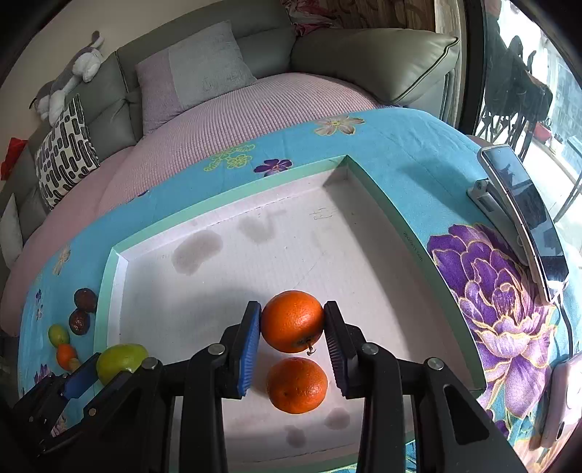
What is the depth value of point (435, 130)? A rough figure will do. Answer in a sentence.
I'd estimate 26 centimetres.

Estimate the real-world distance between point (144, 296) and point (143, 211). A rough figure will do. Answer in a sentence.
It's about 15 centimetres.

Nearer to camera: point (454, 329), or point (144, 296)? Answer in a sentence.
Point (454, 329) is the nearer one.

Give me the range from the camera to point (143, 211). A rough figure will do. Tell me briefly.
Approximately 28 centimetres.

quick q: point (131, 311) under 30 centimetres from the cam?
Yes.

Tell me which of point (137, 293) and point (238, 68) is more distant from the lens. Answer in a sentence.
Point (238, 68) is more distant.

